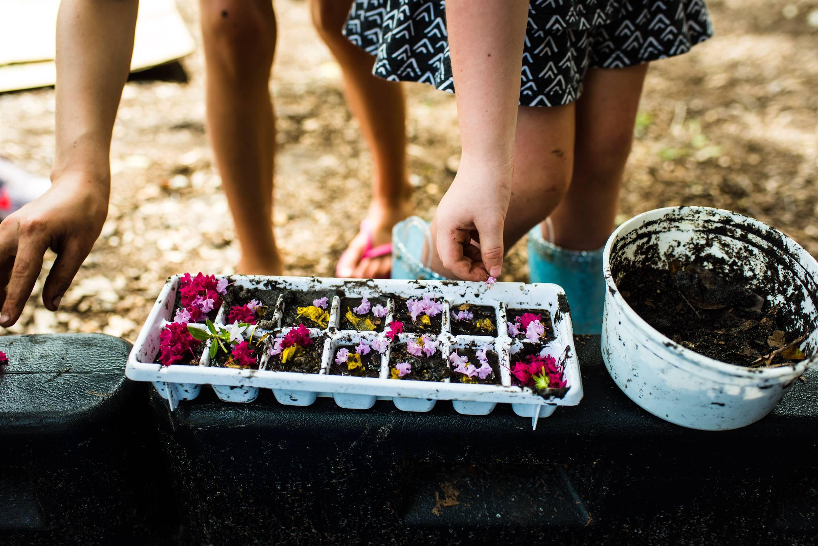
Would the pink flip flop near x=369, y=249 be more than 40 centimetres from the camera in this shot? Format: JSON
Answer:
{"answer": true}
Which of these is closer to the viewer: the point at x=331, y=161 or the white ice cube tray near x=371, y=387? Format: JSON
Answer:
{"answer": "white ice cube tray near x=371, y=387"}
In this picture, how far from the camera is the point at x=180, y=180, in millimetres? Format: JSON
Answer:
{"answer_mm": 1012}
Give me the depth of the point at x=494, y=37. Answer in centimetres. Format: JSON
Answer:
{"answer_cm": 48}
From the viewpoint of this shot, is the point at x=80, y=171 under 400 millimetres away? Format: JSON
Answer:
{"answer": false}
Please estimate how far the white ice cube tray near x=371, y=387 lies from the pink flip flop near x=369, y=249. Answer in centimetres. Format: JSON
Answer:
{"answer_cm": 42}
